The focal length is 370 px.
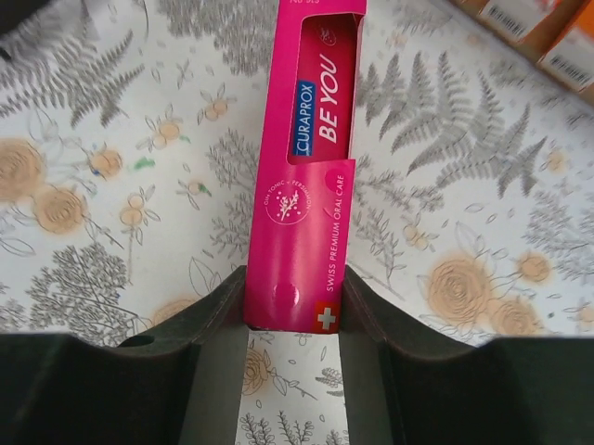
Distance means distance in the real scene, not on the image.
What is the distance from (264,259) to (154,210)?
4.82 inches

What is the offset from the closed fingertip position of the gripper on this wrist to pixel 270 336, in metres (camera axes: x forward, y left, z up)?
(0.067, 0.014, -0.046)

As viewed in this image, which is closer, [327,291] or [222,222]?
[327,291]

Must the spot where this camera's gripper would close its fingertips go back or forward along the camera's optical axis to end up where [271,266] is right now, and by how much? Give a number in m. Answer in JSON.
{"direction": "back", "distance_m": 0.020}

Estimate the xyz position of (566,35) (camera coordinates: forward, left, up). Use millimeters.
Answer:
(229, -171, 121)

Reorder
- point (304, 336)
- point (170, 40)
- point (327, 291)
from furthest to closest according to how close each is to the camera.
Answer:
1. point (170, 40)
2. point (304, 336)
3. point (327, 291)

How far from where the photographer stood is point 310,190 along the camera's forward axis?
0.434ft

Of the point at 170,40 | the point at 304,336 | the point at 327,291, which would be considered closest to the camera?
the point at 327,291

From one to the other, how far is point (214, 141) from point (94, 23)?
11.9 cm

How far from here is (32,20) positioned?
241 mm

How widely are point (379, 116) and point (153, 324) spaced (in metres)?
0.197

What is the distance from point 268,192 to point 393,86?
6.73 inches

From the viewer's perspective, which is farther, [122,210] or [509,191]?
[509,191]

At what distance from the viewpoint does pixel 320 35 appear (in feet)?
0.474

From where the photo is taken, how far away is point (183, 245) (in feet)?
0.727

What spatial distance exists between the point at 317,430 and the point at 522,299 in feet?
0.506

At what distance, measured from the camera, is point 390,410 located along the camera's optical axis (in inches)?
2.41

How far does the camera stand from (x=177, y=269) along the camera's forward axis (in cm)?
21.9

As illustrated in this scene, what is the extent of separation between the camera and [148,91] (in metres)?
0.239

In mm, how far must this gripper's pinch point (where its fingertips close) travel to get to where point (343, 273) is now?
29

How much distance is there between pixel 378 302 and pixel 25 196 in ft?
0.736

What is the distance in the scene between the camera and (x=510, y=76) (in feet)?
0.881

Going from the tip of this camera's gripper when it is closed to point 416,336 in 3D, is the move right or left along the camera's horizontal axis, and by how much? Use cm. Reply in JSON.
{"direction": "right", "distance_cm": 2.6}

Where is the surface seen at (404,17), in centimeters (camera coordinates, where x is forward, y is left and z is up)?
(27.0, -8.0, 15.7)

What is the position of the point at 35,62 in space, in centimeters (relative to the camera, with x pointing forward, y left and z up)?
(23.6, 17.1, 10.7)

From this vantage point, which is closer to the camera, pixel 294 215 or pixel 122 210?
pixel 294 215

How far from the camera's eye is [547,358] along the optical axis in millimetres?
33
